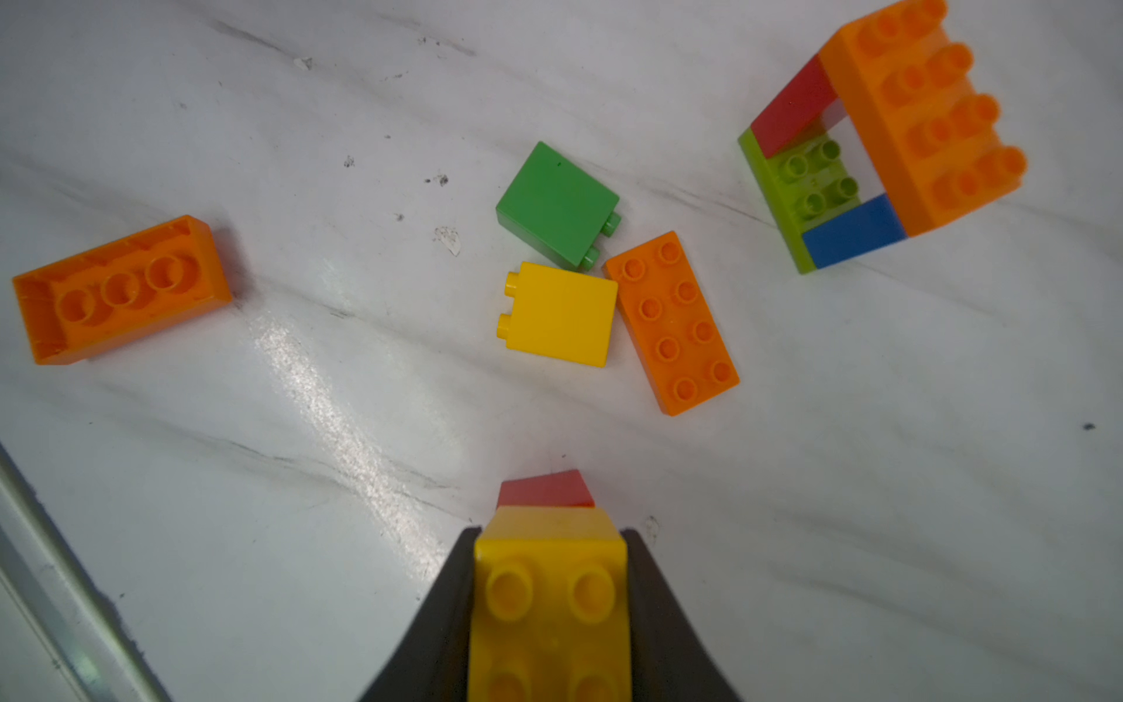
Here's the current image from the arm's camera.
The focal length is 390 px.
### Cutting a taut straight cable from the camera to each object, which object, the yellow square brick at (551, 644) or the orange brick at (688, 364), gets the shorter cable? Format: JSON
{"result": "the yellow square brick"}

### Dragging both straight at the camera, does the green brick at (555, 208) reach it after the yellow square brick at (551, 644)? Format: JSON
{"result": "yes"}

